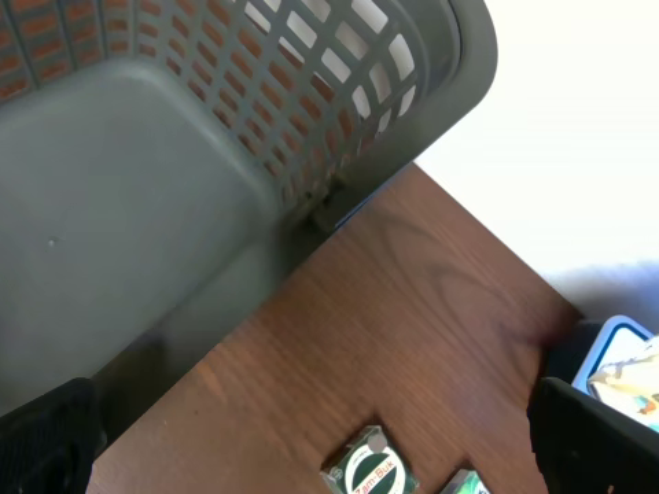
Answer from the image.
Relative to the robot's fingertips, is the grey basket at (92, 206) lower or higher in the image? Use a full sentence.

The grey basket at (92, 206) is higher in the image.

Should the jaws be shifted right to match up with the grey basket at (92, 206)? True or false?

false

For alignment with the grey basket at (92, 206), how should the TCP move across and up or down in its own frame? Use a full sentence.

To line the gripper up with the grey basket at (92, 206) in its own frame, it should move 179 mm to the left and 58 mm down.

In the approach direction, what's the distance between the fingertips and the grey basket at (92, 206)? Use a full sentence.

Moving straight along its axis, the tool tip reaches the level of the grey basket at (92, 206) after 271 mm.

